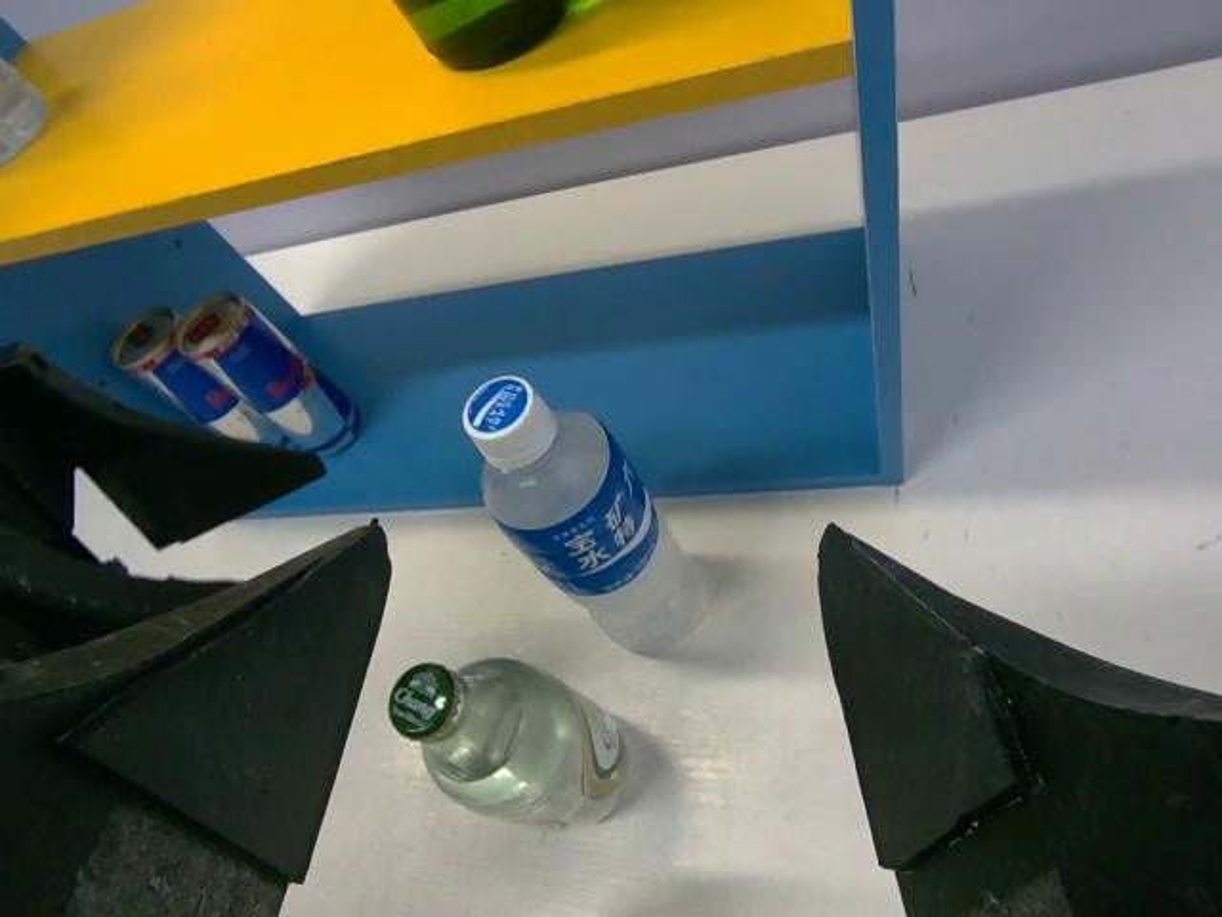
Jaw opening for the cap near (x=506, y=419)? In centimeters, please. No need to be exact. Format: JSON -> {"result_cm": 3}
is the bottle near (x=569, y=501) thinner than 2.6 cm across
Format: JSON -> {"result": false}
